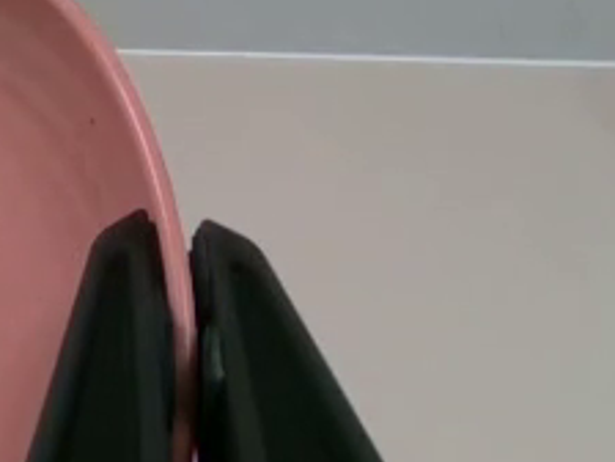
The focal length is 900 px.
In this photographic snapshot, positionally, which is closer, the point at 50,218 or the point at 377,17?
the point at 50,218

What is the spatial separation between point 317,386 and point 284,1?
28.83 inches

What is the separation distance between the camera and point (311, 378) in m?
0.095

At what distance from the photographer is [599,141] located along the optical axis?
66.7cm

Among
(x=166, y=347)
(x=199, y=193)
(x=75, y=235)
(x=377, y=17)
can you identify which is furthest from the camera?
(x=377, y=17)

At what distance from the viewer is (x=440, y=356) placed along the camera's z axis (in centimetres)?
49.7

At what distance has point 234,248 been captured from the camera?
0.112 meters

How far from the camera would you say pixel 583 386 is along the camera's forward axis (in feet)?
1.577

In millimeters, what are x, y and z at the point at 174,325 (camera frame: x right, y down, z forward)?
(-16, 11, 104)

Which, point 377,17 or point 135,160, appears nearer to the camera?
point 135,160

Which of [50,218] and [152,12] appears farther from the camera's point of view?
[152,12]

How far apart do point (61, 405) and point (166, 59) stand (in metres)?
0.732

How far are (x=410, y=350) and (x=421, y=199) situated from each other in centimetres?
14.4

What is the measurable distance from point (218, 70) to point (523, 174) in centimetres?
27.1

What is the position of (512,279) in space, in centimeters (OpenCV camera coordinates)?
(11.2, 2.8, 54.8)

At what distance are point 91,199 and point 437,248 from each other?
1.493 ft

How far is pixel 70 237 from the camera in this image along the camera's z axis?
0.133 meters

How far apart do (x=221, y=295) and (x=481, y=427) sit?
14.78 inches

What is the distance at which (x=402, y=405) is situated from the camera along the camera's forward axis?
466 millimetres

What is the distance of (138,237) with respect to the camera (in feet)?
0.361

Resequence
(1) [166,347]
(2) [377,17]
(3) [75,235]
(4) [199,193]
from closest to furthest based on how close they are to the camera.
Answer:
(1) [166,347] < (3) [75,235] < (4) [199,193] < (2) [377,17]

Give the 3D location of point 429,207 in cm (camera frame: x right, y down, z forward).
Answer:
(7.4, -1.4, 60.8)

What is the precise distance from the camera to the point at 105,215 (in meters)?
0.128
